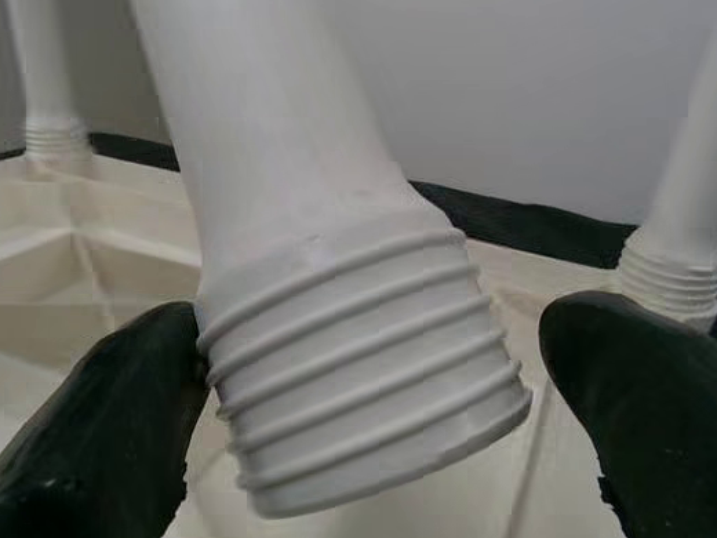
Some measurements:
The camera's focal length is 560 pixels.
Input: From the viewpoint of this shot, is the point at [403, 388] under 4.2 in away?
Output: Yes
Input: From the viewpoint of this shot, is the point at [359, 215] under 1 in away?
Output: No
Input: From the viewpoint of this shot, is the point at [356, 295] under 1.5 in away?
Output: No
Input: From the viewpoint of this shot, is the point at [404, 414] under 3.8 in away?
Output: Yes
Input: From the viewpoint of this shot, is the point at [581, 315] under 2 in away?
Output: No
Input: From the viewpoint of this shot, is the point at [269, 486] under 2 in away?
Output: No
